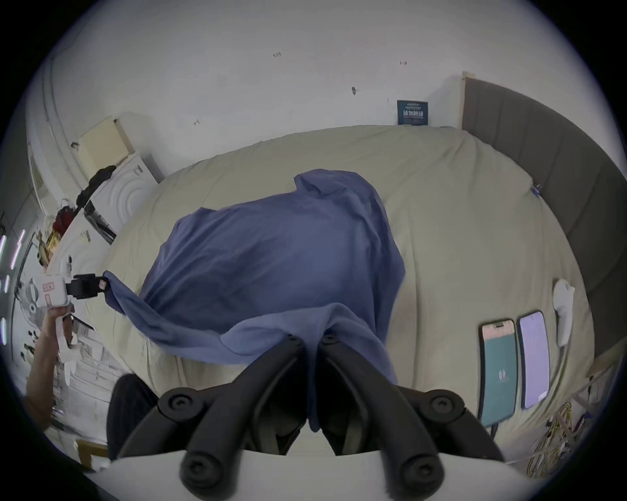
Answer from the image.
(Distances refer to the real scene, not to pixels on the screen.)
Prompt: Give an estimate of the distance between pixel x=298, y=284 and pixel x=225, y=292. Tell me briefly.
Response: roughly 13.7 cm

Prompt: From this vantage point, how far off is pixel x=298, y=284? Tell me briefly.
Response: Roughly 28.7 cm.

Prompt: Tell me if pixel x=225, y=292 is farther away than pixel x=326, y=126.
Response: nope

Prompt: how far apart pixel x=326, y=126 and pixel x=158, y=216
Tell me briefly.
Response: Approximately 96.7 cm.

